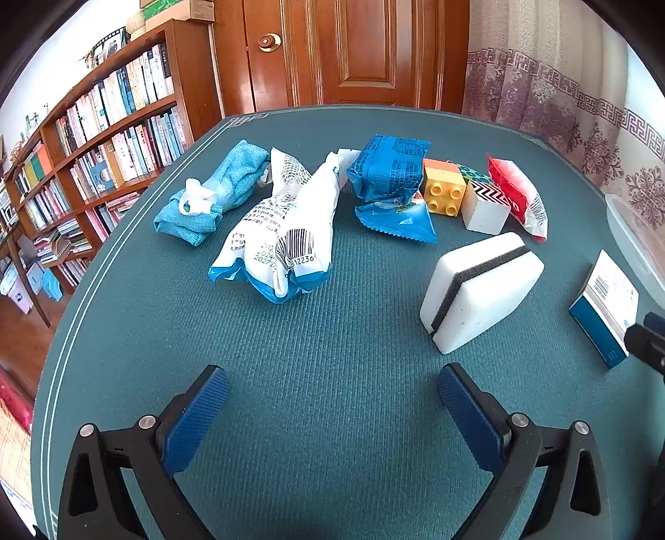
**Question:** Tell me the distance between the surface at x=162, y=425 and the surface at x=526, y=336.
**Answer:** It comes to 18.0cm.

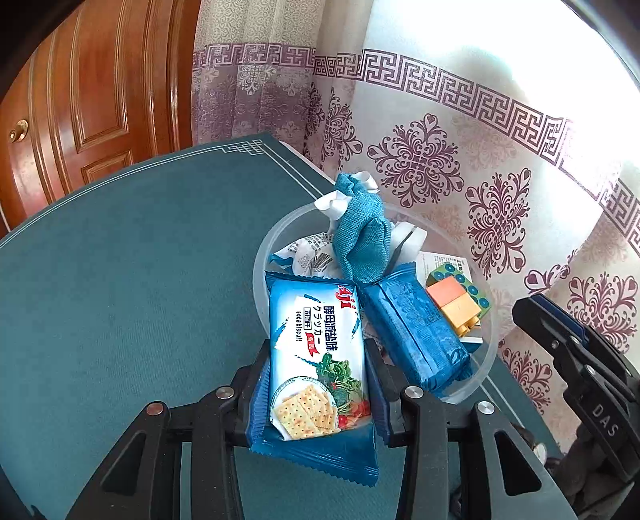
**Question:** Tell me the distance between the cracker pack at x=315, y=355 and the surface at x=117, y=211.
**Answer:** It comes to 33.7cm.

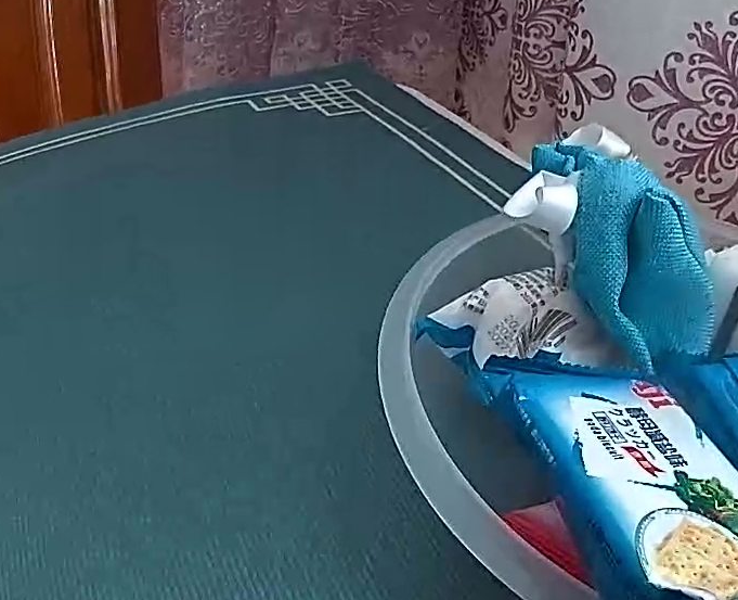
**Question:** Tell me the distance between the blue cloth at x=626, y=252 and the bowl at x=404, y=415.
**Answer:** It comes to 7.5cm.

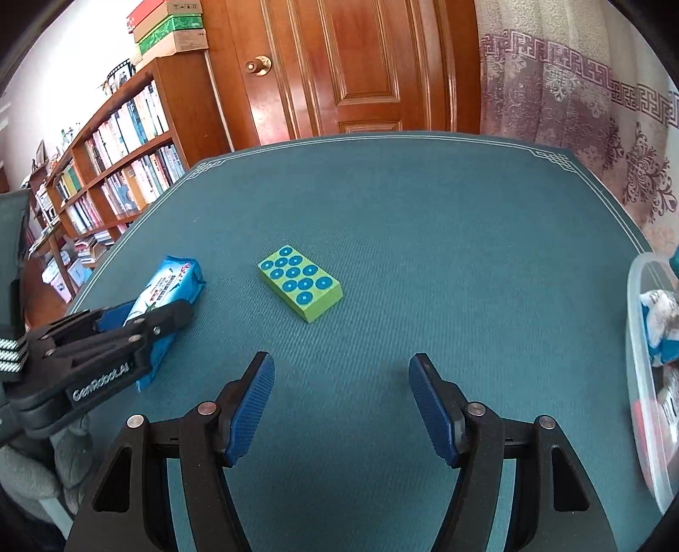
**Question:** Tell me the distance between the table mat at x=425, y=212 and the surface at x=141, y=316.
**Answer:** It comes to 23.0cm.

